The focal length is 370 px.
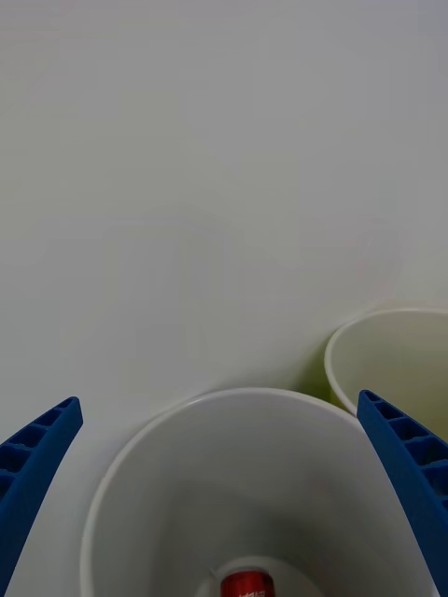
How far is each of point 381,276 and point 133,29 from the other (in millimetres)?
312

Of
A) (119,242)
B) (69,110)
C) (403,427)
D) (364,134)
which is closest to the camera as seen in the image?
(403,427)

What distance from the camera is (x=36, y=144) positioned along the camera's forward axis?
0.204 metres

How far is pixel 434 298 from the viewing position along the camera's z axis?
0.449m

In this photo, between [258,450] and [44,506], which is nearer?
[44,506]

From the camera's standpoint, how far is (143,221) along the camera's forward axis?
245mm

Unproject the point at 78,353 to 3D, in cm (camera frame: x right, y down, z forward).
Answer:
(-9.5, 3.5, 24.2)

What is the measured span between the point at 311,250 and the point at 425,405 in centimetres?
25.3

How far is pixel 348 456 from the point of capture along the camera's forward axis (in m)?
0.277

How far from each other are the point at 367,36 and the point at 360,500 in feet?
1.187

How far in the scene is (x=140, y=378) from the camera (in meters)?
0.273

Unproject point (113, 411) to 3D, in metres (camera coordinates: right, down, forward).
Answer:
(-0.081, 0.082, 0.270)

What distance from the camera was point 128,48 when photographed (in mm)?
213

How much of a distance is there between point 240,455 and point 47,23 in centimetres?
33.4

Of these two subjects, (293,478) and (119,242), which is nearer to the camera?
(119,242)

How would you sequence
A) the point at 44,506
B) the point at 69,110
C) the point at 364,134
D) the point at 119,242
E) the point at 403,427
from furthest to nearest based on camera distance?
1. the point at 364,134
2. the point at 44,506
3. the point at 119,242
4. the point at 69,110
5. the point at 403,427

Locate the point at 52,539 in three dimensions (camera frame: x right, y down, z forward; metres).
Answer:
(-0.132, 0.185, 0.281)

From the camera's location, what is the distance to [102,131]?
0.218 metres

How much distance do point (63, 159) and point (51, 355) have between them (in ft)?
0.396

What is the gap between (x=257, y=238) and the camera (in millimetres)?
292

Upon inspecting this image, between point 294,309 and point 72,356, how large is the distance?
193 mm

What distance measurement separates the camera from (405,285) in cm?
41.5

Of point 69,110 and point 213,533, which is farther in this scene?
point 213,533
